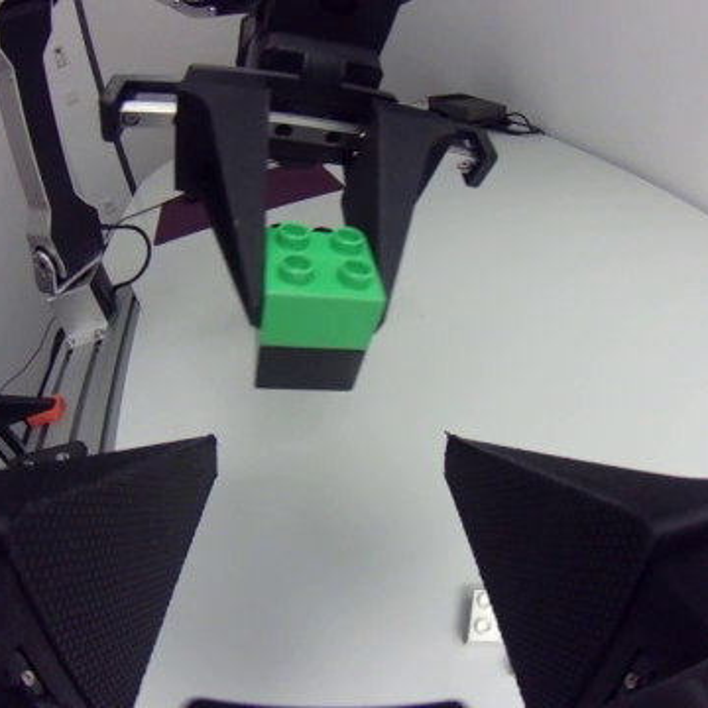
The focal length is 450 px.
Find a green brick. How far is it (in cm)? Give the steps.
Pixel: (321, 284)
Edges: (265, 283), (382, 291)
Size in the image = √((382 - 265)² + (291 - 283)²) = 117 px
True size ≈ 3.1 cm
Depth = focal length · true size / size in the image = 450 · 3.1 / 117 = 11.9 cm
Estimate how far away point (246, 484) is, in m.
0.318
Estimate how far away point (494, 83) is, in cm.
101.4
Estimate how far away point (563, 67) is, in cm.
74.5
